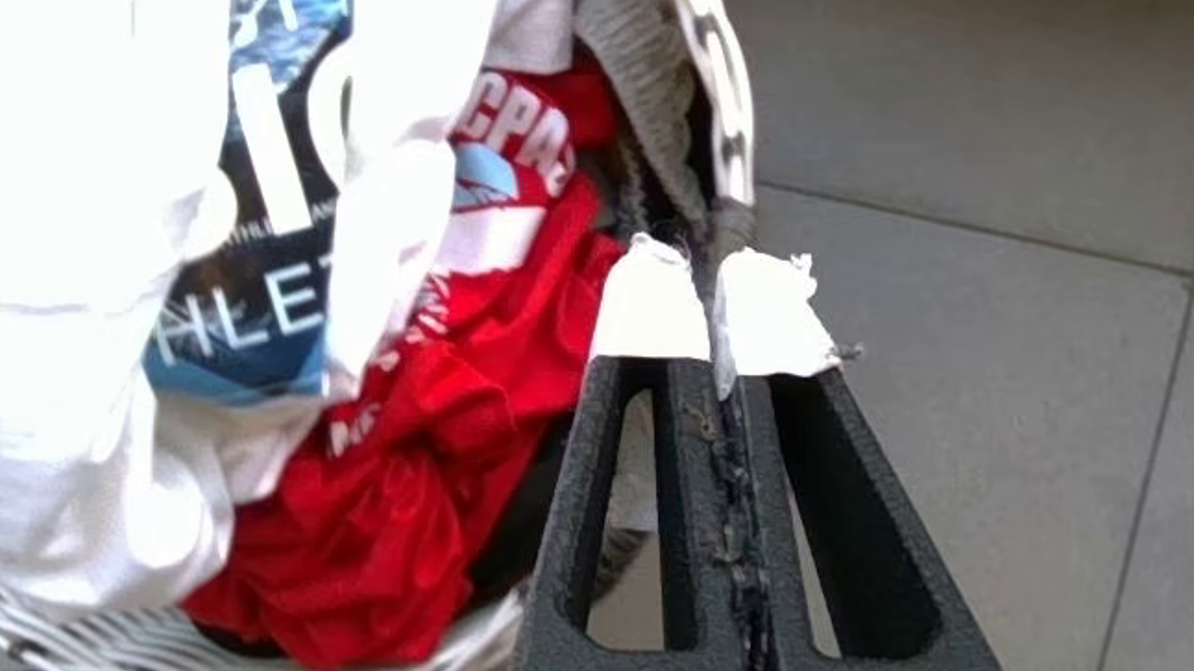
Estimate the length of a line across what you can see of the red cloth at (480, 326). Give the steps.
Actual size ≈ 22.6 cm
Edge pixels: (294, 657), (611, 96)
Apparent size = √((611 − 294)² + (657 − 96)²) = 644 px
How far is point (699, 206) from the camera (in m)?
0.407
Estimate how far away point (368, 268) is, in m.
0.340
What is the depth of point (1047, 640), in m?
0.675
